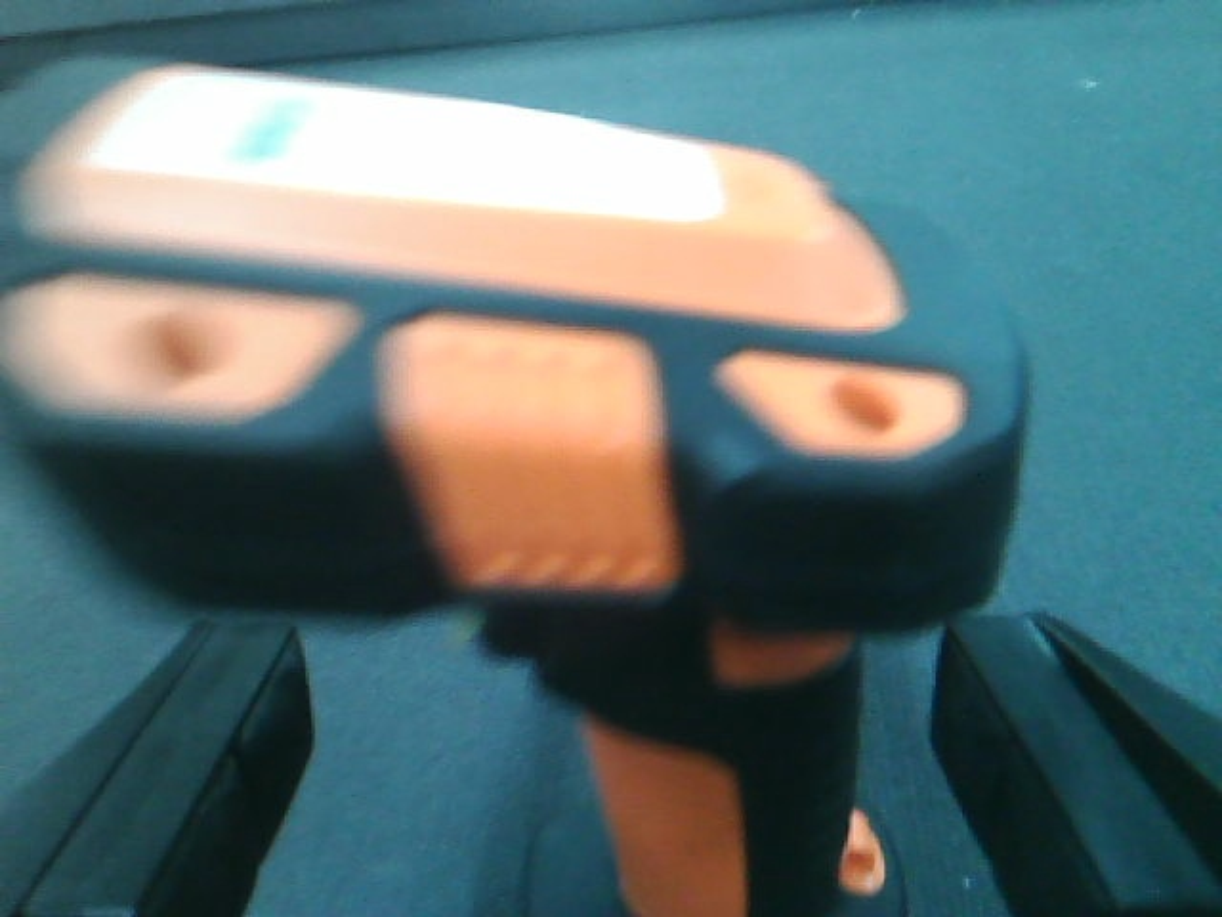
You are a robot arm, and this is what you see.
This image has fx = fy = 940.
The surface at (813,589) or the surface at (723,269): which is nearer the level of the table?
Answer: Of the surface at (813,589) and the surface at (723,269), the surface at (813,589) is lower.
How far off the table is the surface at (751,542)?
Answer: Relative to the table, the height of the surface at (751,542) is 15.0 cm.
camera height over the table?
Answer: The camera is 21.6 cm above the table.
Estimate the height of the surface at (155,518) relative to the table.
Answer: Measured up from the table, the surface at (155,518) is at 16.4 cm.
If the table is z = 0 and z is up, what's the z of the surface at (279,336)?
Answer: Relative to the table, the height of the surface at (279,336) is 17.4 cm.
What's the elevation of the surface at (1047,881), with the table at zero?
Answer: The surface at (1047,881) is 13.3 cm above the table.
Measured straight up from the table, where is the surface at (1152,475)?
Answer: Relative to the table, the height of the surface at (1152,475) is 0.0 cm.
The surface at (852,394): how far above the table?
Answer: Measured up from the table, the surface at (852,394) is at 15.8 cm.
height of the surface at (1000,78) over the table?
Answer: Measured up from the table, the surface at (1000,78) is at 0.0 cm.
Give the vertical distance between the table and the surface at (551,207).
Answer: Relative to the table, the height of the surface at (551,207) is 17.2 cm.
